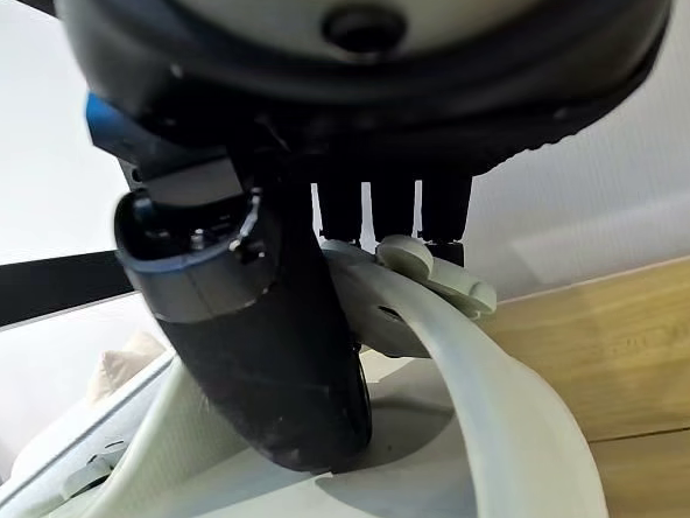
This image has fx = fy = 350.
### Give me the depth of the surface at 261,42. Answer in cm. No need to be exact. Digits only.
5

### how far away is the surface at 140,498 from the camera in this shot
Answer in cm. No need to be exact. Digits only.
9

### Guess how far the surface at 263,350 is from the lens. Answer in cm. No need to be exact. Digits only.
6

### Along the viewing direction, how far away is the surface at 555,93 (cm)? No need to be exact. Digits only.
5

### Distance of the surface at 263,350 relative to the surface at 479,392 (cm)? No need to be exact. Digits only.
4

